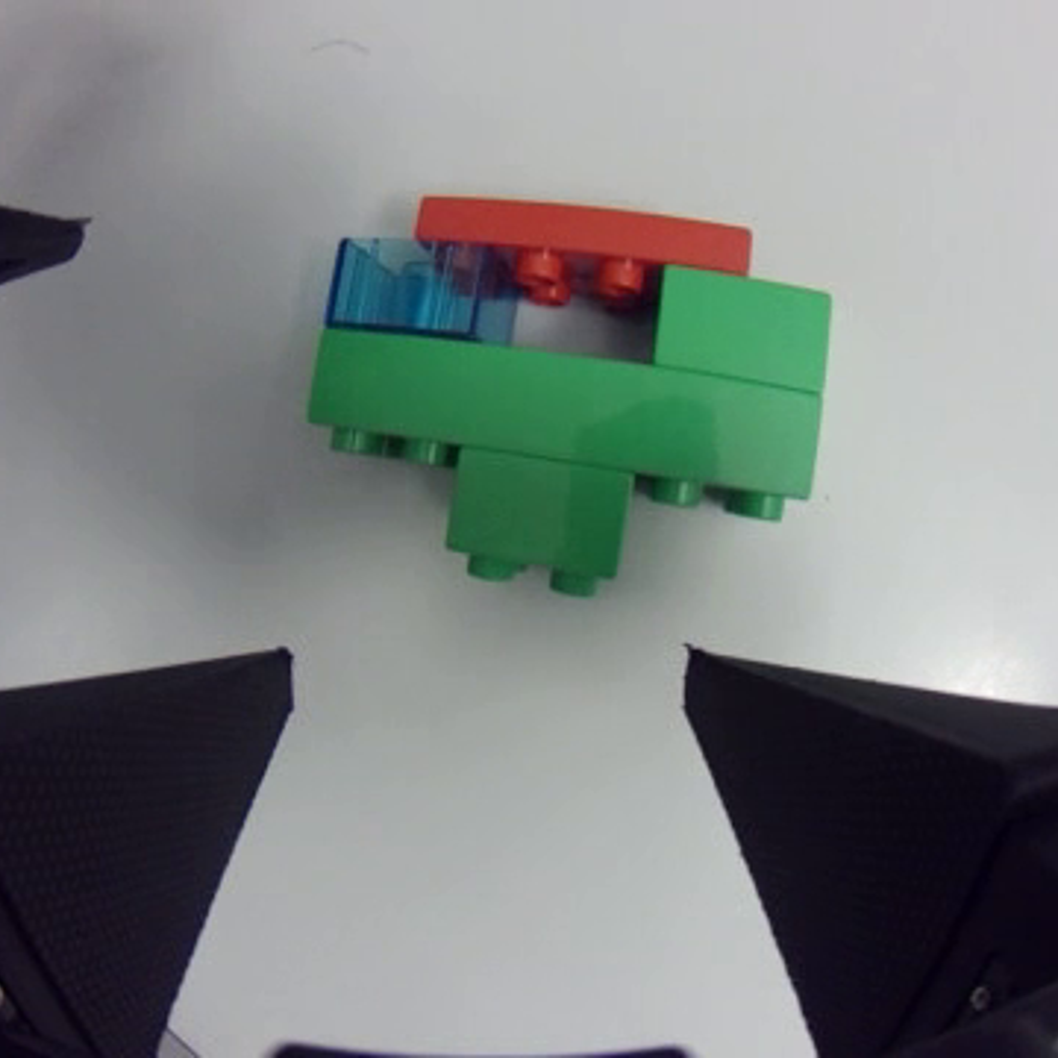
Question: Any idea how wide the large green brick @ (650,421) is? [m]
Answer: 0.018 m

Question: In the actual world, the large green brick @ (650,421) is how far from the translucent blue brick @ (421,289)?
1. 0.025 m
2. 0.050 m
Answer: 2

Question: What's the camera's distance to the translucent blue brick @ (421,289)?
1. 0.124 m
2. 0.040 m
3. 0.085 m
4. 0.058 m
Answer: 1

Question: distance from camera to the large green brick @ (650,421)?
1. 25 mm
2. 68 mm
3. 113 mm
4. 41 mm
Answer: 3

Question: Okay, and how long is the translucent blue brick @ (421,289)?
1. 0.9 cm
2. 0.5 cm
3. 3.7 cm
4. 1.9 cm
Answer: 3

